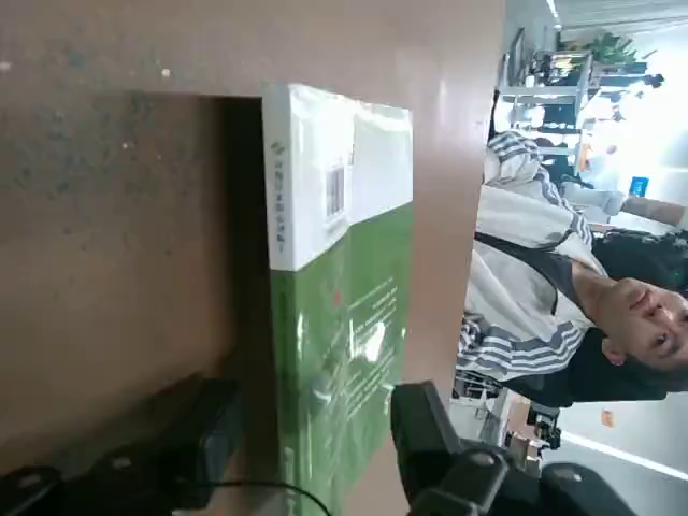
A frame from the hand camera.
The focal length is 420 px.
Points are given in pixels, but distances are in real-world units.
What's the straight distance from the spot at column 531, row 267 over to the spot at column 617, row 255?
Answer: 30.2 centimeters
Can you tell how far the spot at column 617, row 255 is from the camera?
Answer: 102.1 centimeters
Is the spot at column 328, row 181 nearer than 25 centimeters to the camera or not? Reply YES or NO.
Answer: YES
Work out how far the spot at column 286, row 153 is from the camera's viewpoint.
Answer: 13.4 centimeters
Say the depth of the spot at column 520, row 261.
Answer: 89.4 centimeters
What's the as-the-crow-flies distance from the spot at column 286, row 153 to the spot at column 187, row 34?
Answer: 5.1 centimeters
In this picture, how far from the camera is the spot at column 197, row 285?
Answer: 15.8 centimeters
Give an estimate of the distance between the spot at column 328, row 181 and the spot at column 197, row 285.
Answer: 6.5 centimeters
